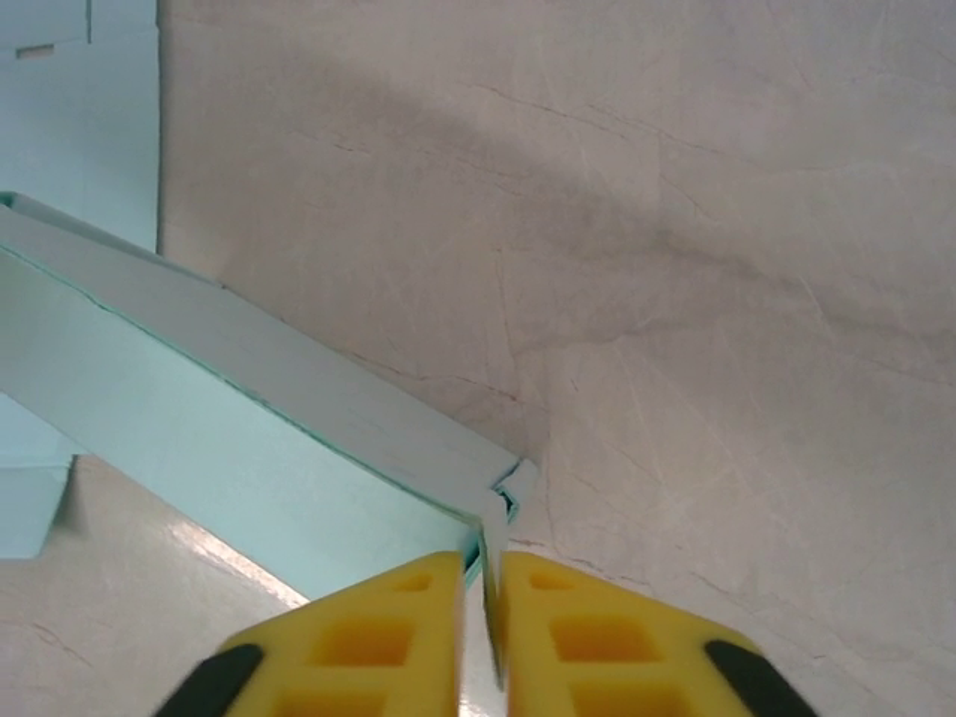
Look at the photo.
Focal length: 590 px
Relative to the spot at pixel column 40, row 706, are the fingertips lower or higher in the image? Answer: In the image, the fingertips appear higher than the spot at pixel column 40, row 706.
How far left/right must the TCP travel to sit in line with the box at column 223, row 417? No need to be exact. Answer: 51 mm left.
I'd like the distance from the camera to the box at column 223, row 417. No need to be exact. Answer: It's roughly 116 mm from the lens.
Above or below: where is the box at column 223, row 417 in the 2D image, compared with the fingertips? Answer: In the 2D image, the box at column 223, row 417 is above the fingertips.
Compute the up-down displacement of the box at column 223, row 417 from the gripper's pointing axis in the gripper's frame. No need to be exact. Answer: Looks like 11 mm up.
